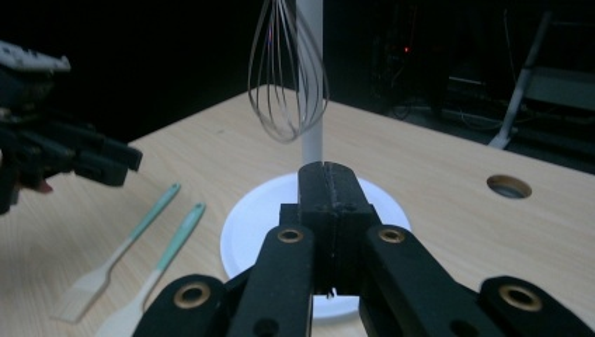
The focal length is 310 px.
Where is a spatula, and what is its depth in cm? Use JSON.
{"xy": [87, 288], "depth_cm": 30.5}
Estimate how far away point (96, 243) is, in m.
0.361
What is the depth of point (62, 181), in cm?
47.4
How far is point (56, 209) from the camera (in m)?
0.418
